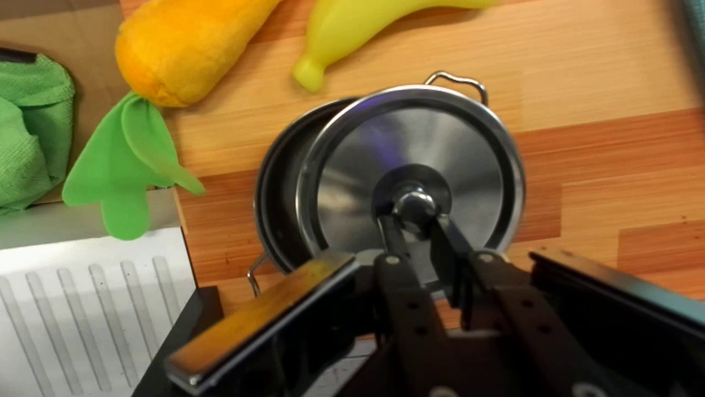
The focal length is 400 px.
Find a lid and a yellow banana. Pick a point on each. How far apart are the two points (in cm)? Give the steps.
Lid: pixel (417, 139), depth ≈ 17.1 cm
Yellow banana: pixel (346, 21), depth ≈ 17.2 cm
Offset in the image plane ≈ 5.9 cm
Depth offset = 17.2 - 17.1 = 0.1 cm
Straight-line distance = sqrt(offset in the image plane^2 + depth offset^2) = sqrt(5.9^2 + 0.1^2) = 5.9 cm
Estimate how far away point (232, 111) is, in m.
0.20
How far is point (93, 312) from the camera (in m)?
0.23
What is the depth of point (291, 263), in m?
0.19
